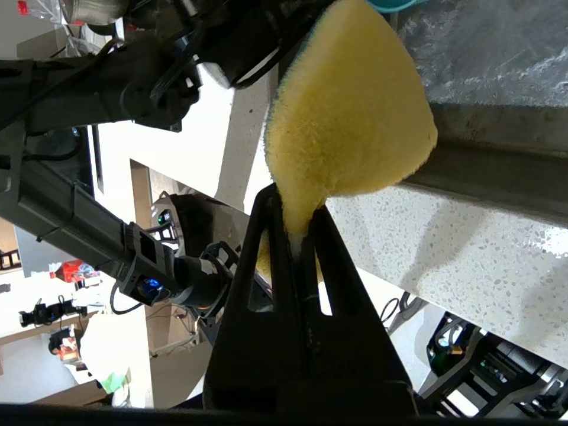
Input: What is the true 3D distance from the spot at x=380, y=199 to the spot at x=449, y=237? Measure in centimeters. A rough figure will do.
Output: 7 centimetres
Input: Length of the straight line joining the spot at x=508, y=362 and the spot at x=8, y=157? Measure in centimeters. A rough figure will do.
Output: 109 centimetres
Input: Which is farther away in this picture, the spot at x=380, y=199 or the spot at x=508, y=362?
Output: the spot at x=508, y=362
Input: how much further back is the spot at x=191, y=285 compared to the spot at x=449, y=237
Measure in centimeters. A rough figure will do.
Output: 30 centimetres
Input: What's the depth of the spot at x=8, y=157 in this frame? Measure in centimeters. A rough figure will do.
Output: 34 centimetres
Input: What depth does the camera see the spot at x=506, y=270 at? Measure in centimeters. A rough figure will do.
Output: 30 centimetres
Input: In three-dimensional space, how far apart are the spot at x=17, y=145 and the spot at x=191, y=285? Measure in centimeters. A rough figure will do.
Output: 36 centimetres
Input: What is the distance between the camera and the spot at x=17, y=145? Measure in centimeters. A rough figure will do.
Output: 33 centimetres
